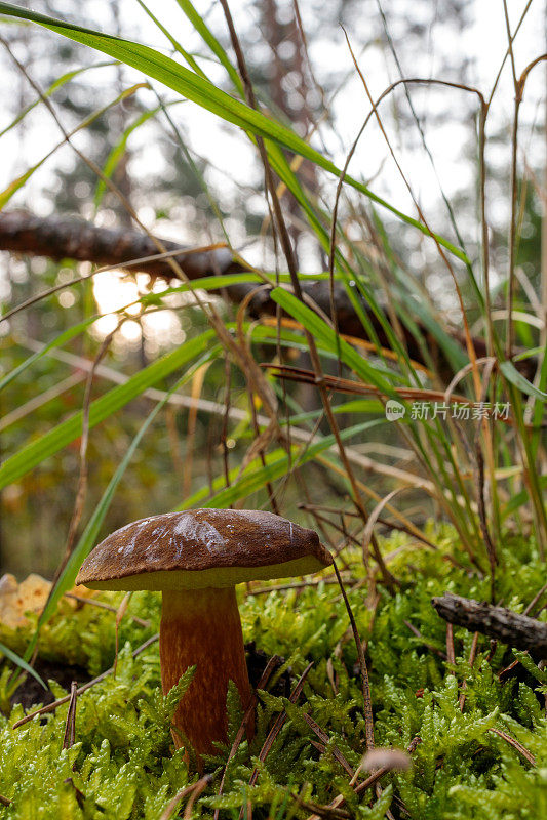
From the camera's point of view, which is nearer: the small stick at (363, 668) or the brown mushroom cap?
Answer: The brown mushroom cap, I think.
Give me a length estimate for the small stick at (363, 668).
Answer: 6.2 cm end to end.
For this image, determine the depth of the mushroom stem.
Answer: About 23.1 cm.
